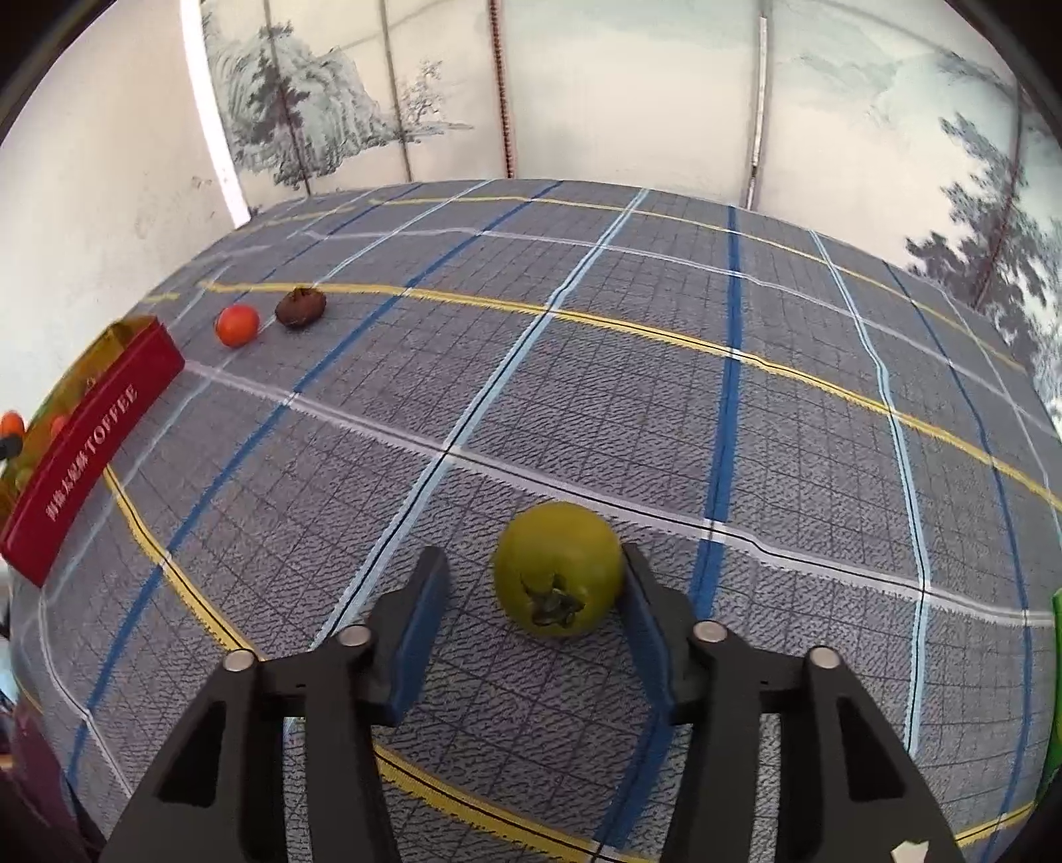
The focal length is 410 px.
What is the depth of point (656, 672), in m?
0.072
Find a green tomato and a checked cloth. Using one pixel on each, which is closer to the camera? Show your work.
Green tomato: pixel (556, 568), depth ~ 9.9 cm
Checked cloth: pixel (664, 411), depth ~ 17.0 cm
Comparison: 9.9 < 17.0
Answer: green tomato
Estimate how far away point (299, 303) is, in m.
0.234
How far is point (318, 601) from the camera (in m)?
0.124
